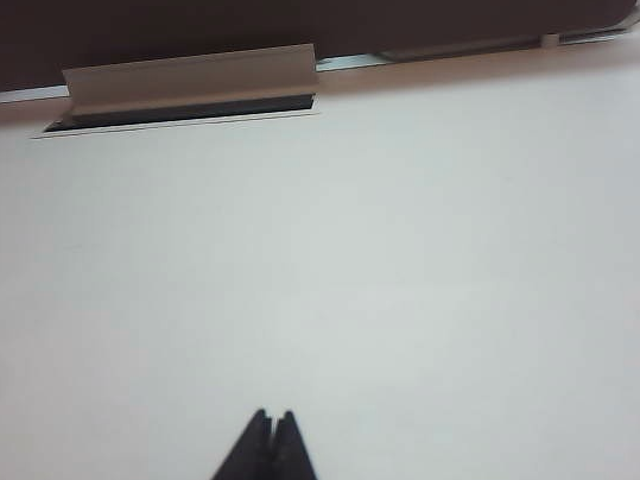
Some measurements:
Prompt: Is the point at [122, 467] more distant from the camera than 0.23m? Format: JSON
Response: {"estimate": true}

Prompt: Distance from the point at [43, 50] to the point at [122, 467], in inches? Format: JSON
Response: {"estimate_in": 27.7}

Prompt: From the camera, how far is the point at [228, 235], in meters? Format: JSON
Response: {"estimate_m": 0.472}

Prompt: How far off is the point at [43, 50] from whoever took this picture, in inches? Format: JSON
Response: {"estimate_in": 31.3}

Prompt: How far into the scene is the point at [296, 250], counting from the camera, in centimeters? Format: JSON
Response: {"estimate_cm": 44.2}

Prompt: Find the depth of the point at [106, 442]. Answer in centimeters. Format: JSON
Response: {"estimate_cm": 31.7}

